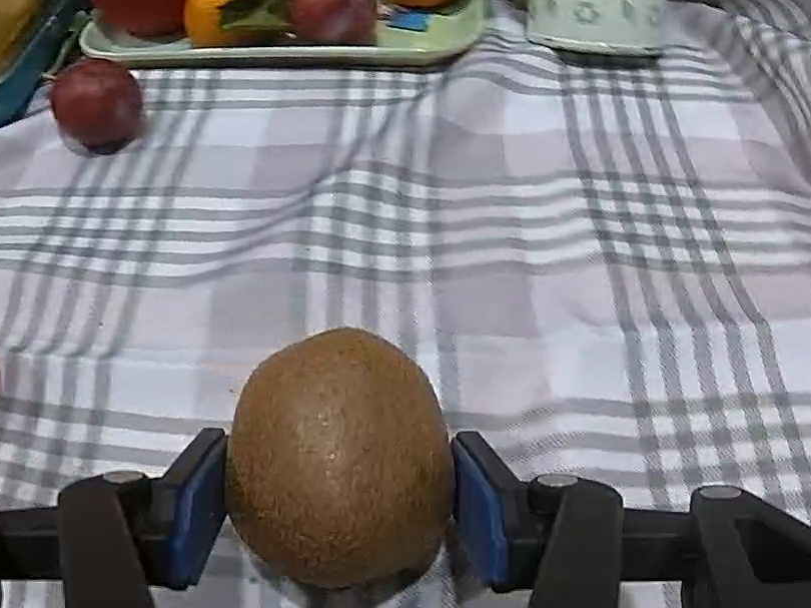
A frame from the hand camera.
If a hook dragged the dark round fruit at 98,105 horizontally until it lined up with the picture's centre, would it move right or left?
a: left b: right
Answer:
b: right
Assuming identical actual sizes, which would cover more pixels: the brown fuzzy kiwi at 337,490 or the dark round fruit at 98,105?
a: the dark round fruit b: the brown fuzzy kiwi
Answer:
b: the brown fuzzy kiwi
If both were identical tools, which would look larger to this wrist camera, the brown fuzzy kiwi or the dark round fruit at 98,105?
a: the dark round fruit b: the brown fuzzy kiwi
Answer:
b: the brown fuzzy kiwi
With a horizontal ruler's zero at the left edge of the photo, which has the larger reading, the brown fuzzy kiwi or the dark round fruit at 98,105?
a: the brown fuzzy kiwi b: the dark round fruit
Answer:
a: the brown fuzzy kiwi
